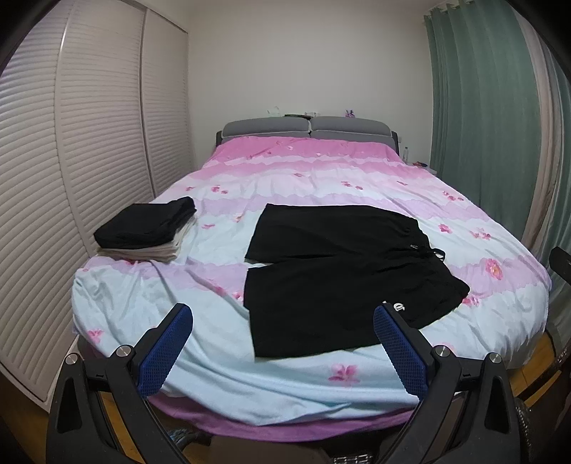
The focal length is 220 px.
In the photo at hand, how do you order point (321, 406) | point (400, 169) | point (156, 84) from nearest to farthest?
point (321, 406) < point (400, 169) < point (156, 84)

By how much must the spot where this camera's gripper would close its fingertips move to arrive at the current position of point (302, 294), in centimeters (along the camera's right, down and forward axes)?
(4.1, 7.2, 30.6)

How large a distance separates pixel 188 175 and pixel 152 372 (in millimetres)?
1390

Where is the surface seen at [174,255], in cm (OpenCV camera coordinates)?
(-31.0, 3.7, 57.6)

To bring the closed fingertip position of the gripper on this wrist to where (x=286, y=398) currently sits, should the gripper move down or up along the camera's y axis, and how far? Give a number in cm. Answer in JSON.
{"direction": "down", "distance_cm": 17.0}

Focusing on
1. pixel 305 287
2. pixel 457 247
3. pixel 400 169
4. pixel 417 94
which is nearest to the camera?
pixel 305 287

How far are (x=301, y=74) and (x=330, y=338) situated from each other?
2.589 m

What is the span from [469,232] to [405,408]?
703 mm

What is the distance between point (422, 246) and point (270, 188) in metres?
0.635

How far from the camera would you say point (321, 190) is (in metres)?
0.876

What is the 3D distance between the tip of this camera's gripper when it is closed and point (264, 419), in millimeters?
206

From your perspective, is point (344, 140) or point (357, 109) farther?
point (357, 109)

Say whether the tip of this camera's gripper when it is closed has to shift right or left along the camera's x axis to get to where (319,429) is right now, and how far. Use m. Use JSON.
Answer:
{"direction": "right", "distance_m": 0.047}

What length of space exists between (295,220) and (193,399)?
548 mm

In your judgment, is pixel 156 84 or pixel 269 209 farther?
pixel 156 84

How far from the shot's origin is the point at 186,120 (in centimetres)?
213.8

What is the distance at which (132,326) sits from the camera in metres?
0.368

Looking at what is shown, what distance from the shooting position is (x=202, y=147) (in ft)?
7.762

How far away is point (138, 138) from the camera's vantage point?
4.475 feet

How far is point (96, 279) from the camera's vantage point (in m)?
0.440

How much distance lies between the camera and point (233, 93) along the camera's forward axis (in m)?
2.047

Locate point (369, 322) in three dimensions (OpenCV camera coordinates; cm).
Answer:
(16.4, 15.1, 37.1)

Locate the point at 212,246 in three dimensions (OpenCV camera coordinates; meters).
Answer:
(-0.203, 0.012, 0.608)

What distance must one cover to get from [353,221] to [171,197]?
82.7 cm

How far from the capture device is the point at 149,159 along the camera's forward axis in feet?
5.145

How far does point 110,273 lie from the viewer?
461 mm

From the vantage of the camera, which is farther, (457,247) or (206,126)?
(206,126)
